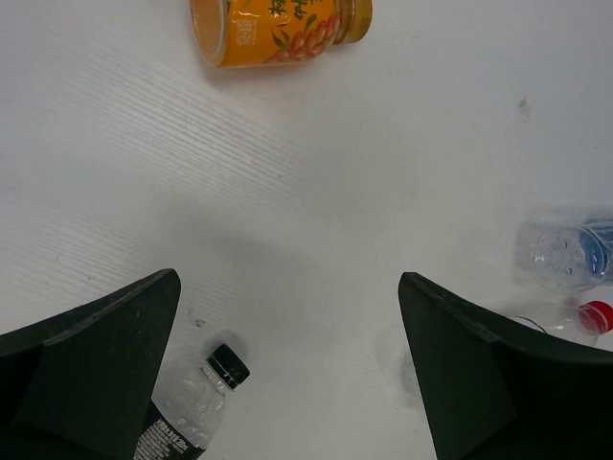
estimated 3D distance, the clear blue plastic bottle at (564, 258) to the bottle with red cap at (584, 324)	2.8 in
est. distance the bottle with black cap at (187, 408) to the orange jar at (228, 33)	9.4 in
